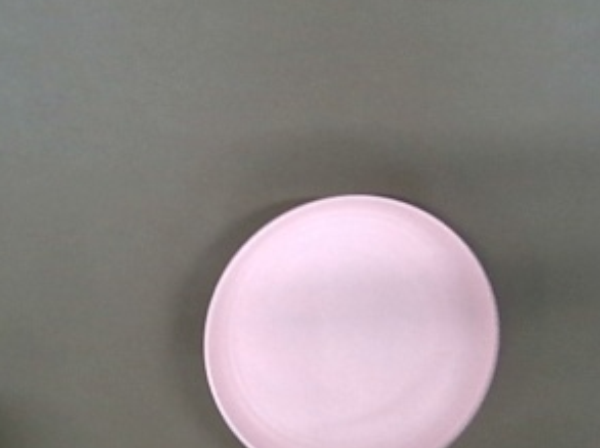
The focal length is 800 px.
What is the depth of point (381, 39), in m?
0.528
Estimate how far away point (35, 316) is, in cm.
53.1
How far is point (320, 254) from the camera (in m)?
0.543
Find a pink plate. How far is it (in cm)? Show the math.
Pixel: (351, 336)
Opposite edges: (203, 340), (498, 340)
Apparent size = 498 - 203 = 295 px
Physical size: about 20.3 cm
Distance from the camera = focal length * physical size / apparent size = 800 * 20.3 / 295 = 55.1 cm
